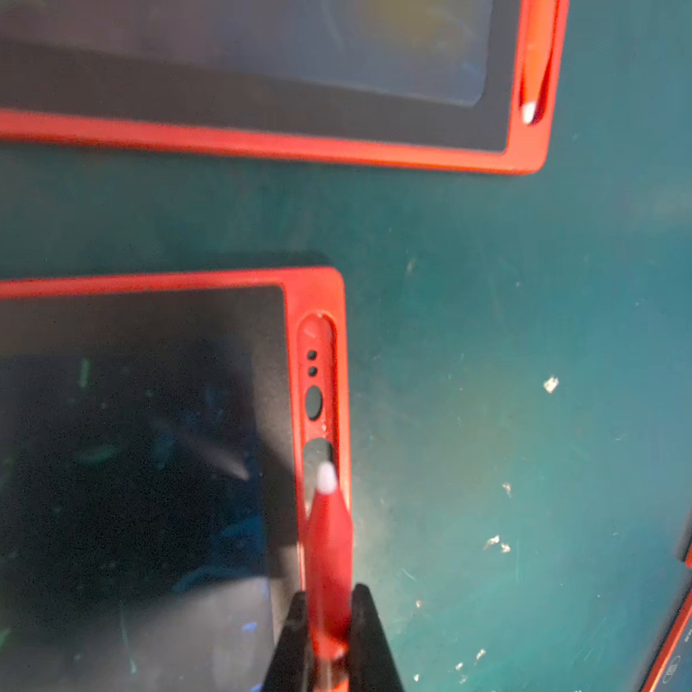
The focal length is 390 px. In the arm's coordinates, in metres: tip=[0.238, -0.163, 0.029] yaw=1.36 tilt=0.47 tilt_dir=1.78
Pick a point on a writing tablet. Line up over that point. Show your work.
Writing tablet: at (22, 335)
Spot straight below the gripper: (308, 561)
Error right in the image: about -0.052 m
Error up in the image: about 0.062 m
Image right, in the arm's axes = (cos(yaw), sin(yaw)) = (cos(1.36), sin(1.36)) = (0.209, 0.978)
Image up, in the arm's axes = (-sin(yaw), cos(yaw)) = (-0.978, 0.209)
Move = error right * image right + error up * image up = -0.052 * (0.209, 0.978) + 0.062 * (-0.978, 0.209) = (-0.072, -0.038) m
Goal = tip + move = (0.238, -0.163) + (-0.072, -0.038) = (0.166, -0.201) m
Length of the move = sqrt((-0.072)^2 + (-0.038)^2) = 0.081 m
Lined up to begin with (within 0.02 m)? 0.081 >= 0.02, so no
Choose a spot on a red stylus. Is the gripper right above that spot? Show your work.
Red stylus: at (330, 539)
Spot straight below the gripper: (308, 561)
Error right in the image: about -0.003 m
Error up in the image: about 0.022 m
Image right, in the arm's axes = (cos(yaw), sin(yaw)) = (cos(1.36), sin(1.36)) = (0.209, 0.978)
Image up, in the arm's axes = (-sin(yaw), cos(yaw)) = (-0.978, 0.209)
Move = error right * image right + error up * image up = -0.003 * (0.209, 0.978) + 0.022 * (-0.978, 0.209) = (-0.022, 0.002) m
Goal = tip + move = (0.238, -0.163) + (-0.022, 0.002) = (0.216, -0.161) m
Length of the move = sqrt((-0.022)^2 + 0.002^2) = 0.022 m
Lined up (within 0.02 m)? 0.022 >= 0.02, so no
